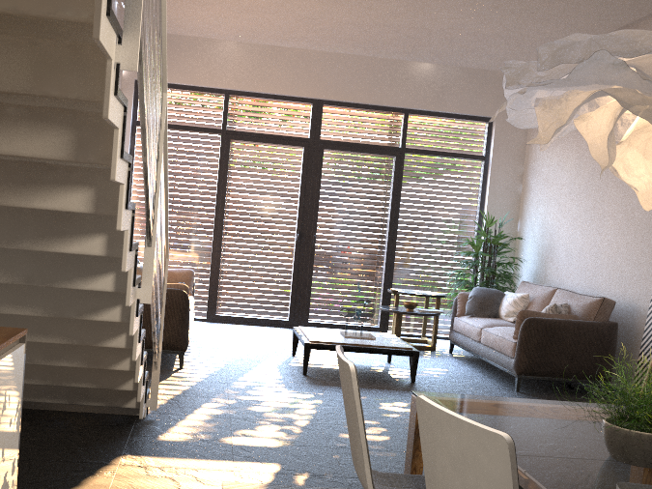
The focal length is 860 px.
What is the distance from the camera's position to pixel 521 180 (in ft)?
36.5

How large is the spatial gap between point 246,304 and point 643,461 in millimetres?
8606

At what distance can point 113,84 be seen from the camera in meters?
2.56

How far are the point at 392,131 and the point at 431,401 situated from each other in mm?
9094

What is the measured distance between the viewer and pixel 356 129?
1098 centimetres

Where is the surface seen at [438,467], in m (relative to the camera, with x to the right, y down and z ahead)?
(0.28, 0.56, 2.16)

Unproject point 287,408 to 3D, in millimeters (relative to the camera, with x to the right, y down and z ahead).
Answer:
(-280, 1185, 6138)

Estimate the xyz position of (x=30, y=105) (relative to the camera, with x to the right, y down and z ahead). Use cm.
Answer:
(-97, -45, 281)

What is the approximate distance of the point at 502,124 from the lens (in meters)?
11.1

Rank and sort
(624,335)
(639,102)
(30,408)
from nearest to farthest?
(639,102) → (30,408) → (624,335)

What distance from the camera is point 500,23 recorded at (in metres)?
8.37

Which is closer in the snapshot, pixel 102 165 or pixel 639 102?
pixel 639 102

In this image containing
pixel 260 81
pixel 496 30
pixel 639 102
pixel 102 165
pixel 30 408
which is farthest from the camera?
pixel 260 81

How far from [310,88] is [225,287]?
2.71 meters

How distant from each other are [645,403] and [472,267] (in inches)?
303

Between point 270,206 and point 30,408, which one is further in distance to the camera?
point 270,206

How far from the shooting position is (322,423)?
18.9 ft

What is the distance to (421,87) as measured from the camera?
10.9 metres

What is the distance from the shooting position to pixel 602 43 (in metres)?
2.22

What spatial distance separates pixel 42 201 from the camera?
3112mm

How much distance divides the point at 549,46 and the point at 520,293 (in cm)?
755

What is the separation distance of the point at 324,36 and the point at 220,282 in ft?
10.9
